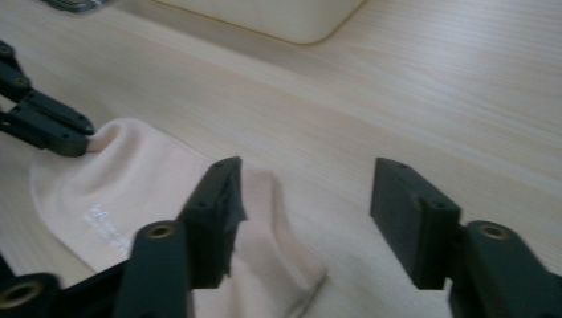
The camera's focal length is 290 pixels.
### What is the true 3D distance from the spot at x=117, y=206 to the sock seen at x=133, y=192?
12 mm or so.

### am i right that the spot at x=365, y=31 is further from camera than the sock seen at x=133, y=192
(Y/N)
Y

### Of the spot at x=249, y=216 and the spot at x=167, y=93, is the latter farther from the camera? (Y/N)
Y

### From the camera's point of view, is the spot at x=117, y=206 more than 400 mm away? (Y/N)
N

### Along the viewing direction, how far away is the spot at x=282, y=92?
214 mm, roughly.

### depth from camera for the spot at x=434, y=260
74 mm.

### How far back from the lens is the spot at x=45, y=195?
Maybe 194 mm.

